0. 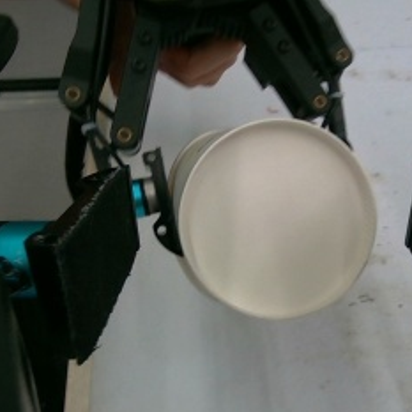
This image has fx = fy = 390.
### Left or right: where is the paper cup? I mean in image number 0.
Right.

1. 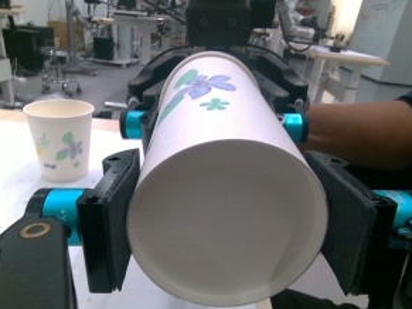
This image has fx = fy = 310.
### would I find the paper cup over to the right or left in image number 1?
Left.

